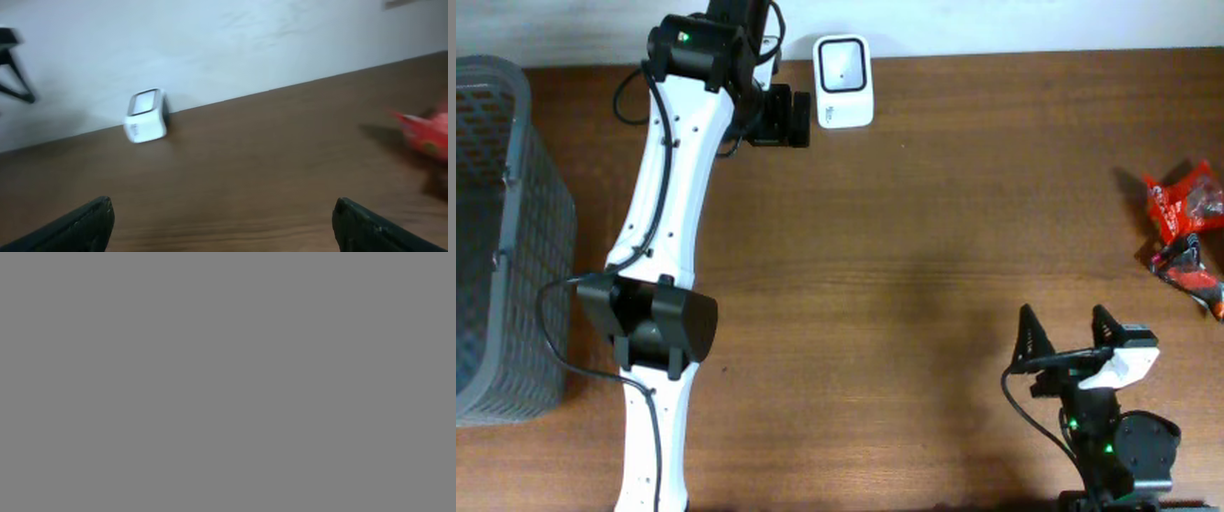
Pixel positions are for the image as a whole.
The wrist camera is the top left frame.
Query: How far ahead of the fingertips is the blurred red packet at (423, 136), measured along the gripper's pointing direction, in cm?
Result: 17.4 centimetres.
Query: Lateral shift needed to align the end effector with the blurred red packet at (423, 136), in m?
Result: Right by 0.246 metres.
